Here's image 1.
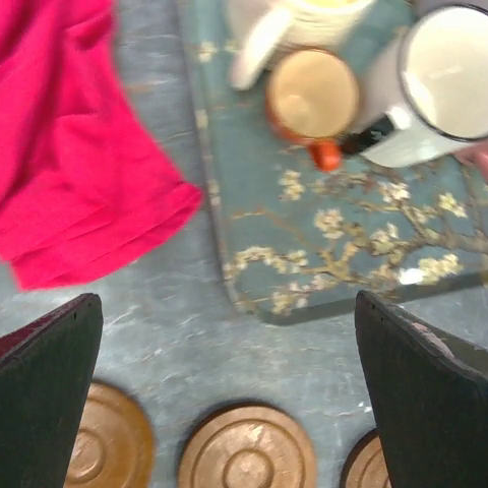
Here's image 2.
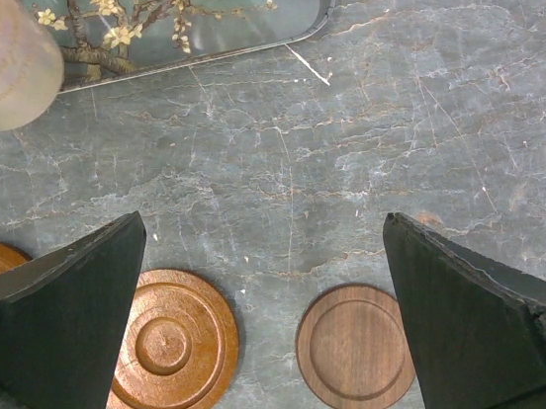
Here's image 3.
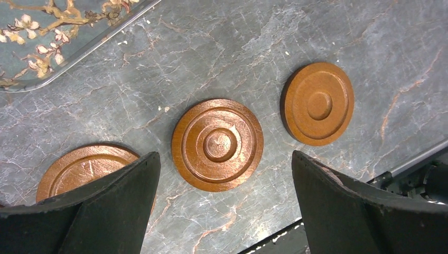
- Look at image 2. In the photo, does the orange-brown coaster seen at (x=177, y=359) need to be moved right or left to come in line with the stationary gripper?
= right
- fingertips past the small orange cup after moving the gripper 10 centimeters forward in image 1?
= nope
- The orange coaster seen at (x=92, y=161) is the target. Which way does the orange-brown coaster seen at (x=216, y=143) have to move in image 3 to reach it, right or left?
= left
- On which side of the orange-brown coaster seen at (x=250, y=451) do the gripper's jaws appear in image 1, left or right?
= left
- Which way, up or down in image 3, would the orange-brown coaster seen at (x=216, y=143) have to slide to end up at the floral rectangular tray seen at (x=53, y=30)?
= up
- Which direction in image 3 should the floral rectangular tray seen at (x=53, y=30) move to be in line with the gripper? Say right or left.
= right
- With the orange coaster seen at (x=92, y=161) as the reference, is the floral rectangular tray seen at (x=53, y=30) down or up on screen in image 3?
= up
